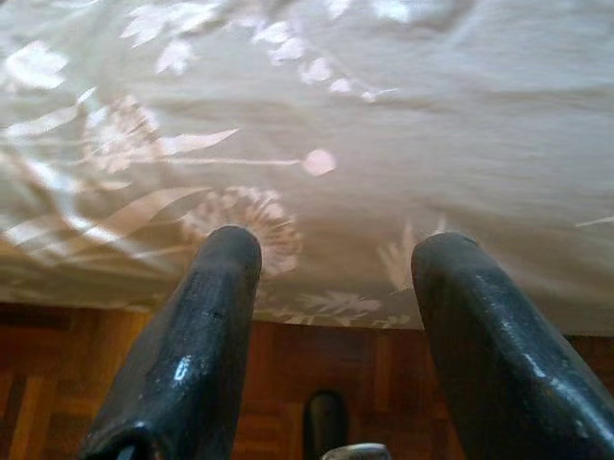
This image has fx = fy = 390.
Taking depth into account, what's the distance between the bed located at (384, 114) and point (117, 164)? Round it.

20 cm

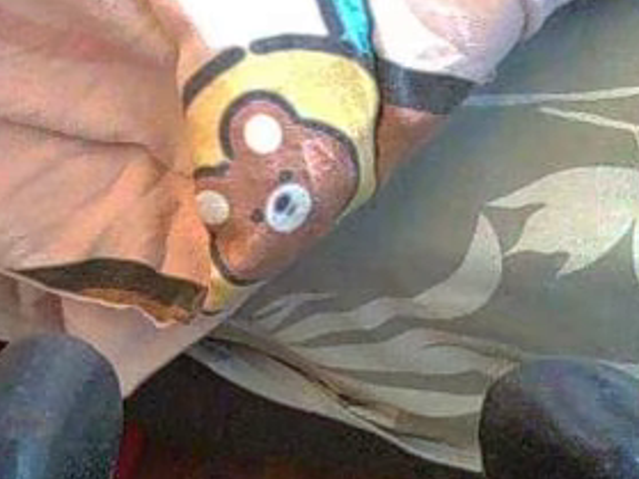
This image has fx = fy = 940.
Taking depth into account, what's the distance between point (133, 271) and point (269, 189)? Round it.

6 cm

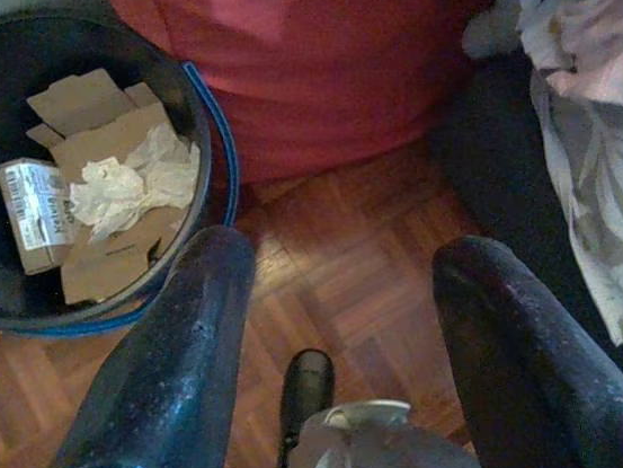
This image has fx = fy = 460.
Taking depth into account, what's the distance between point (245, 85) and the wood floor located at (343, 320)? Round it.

36 cm

